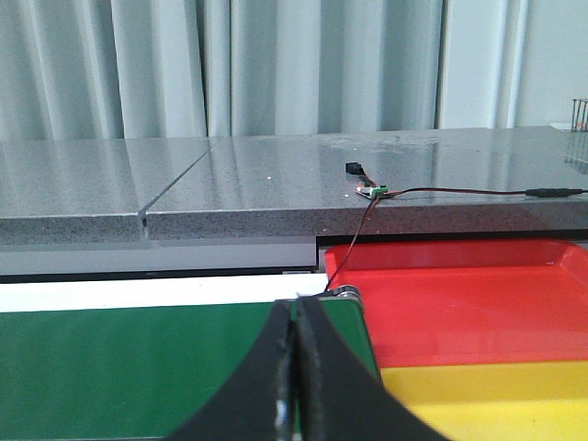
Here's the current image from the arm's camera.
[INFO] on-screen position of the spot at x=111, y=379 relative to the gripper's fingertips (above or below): below
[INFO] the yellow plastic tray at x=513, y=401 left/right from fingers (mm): right by 175
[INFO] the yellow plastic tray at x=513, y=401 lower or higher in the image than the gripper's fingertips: lower
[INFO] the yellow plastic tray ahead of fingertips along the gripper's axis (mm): 195
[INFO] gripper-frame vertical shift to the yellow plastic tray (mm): down by 204
